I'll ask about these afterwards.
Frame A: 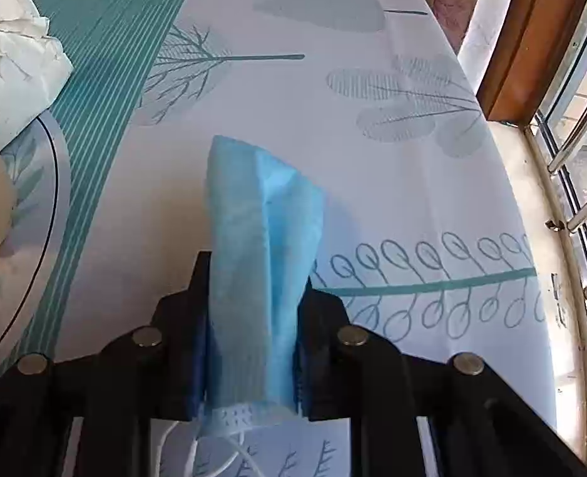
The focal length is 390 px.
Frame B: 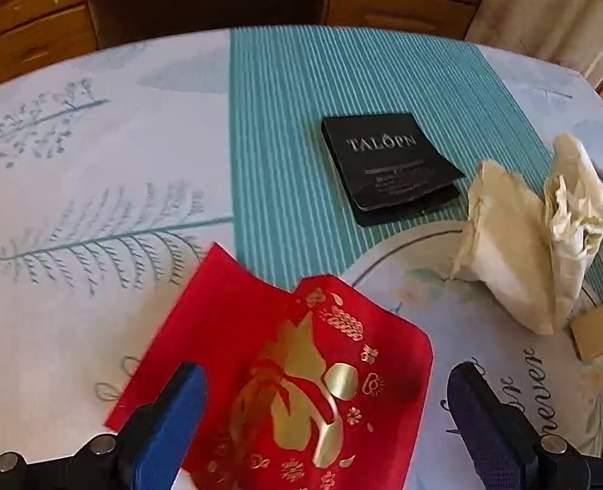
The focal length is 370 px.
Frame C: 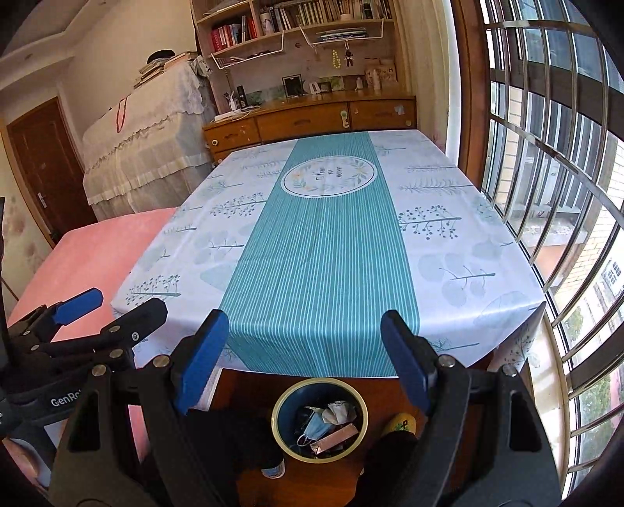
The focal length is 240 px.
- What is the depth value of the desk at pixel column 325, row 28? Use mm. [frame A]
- The camera is 202 mm from the desk at pixel column 325, row 28.
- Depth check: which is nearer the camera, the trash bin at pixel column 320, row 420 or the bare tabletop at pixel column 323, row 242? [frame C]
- The bare tabletop is closest.
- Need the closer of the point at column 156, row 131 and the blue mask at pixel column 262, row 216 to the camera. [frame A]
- The blue mask at pixel column 262, row 216.
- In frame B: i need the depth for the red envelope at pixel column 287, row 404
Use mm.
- Maybe 104 mm.
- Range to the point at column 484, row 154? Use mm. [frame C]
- It's roughly 756 mm from the lens.
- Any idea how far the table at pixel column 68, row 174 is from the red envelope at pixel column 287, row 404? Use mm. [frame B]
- Around 176 mm, point to point.
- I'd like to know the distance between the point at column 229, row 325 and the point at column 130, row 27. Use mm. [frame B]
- The distance is about 757 mm.
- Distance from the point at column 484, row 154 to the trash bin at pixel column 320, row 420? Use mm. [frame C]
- Just about 1155 mm.
